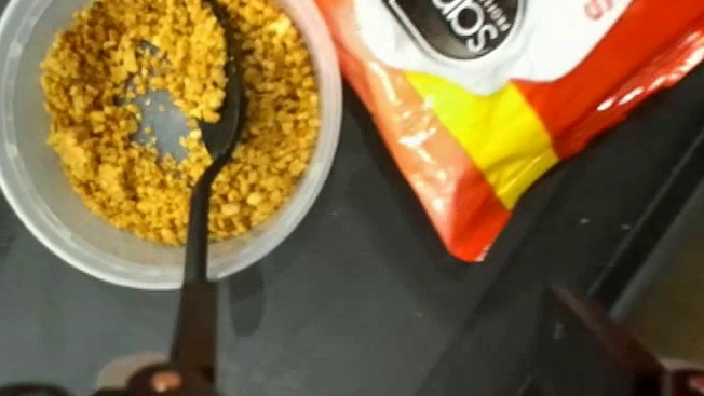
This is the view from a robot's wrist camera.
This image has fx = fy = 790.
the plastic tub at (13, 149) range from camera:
10.5 inches
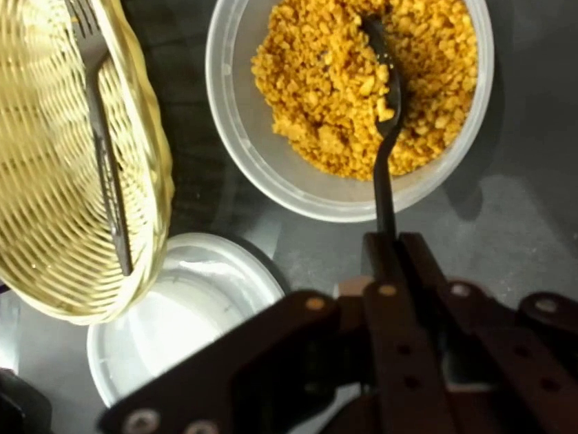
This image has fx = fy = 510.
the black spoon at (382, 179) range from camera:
7.0 inches
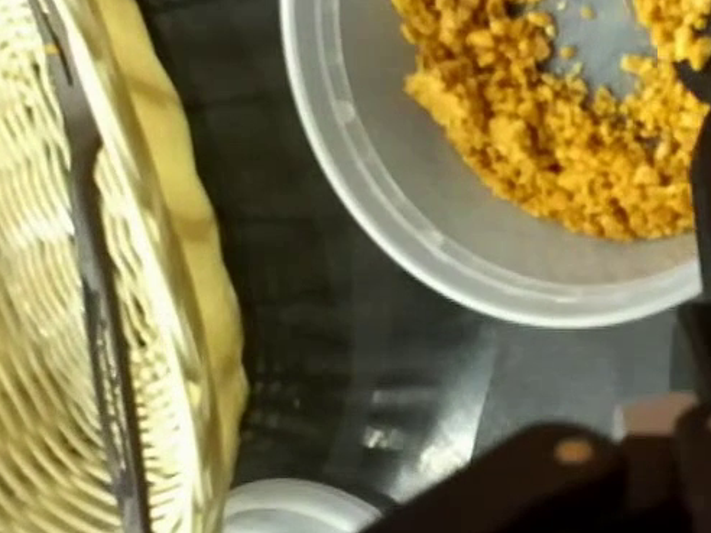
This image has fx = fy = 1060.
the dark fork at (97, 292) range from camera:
11.8 inches
